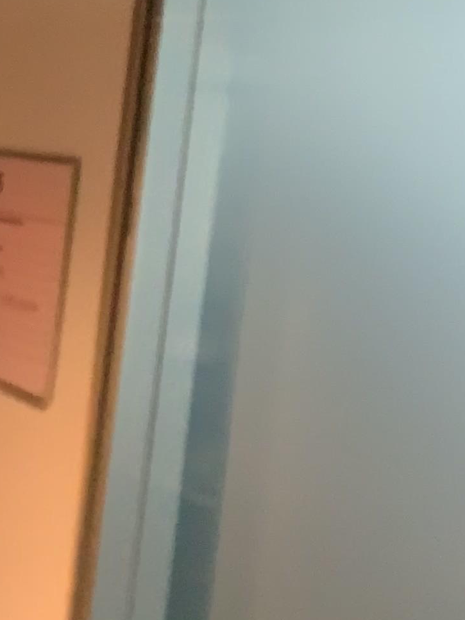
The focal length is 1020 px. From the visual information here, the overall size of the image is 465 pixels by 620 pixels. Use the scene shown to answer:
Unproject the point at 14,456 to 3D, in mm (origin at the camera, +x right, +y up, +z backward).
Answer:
(-194, -130, -920)

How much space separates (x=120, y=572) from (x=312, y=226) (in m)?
0.33

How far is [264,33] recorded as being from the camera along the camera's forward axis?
843 millimetres

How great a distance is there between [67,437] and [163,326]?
12 cm

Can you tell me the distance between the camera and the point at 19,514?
0.91 m

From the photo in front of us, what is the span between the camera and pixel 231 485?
878 millimetres

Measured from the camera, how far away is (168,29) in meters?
0.80

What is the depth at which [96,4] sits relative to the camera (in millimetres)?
834

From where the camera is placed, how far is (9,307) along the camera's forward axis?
923 mm

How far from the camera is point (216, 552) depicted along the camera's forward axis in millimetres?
890

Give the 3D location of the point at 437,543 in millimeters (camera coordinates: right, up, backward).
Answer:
(140, -158, -731)

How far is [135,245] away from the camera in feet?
2.69

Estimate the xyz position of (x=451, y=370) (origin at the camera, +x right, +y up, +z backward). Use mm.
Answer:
(151, -40, -720)

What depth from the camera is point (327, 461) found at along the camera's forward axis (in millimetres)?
801

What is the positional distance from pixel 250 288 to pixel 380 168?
6.5 inches
